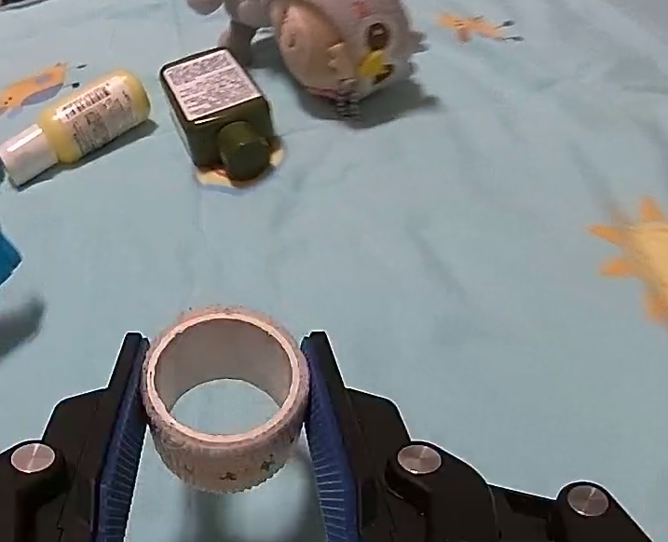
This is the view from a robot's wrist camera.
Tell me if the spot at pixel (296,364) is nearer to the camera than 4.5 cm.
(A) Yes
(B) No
(B) No
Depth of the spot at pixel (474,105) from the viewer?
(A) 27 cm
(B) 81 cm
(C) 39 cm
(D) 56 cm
(A) 27 cm
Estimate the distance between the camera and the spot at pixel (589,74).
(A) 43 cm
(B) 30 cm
(B) 30 cm
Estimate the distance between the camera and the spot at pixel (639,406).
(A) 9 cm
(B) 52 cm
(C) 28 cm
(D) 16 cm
(D) 16 cm
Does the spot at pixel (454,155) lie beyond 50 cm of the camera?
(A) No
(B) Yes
(A) No
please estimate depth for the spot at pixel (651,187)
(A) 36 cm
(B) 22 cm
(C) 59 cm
(B) 22 cm
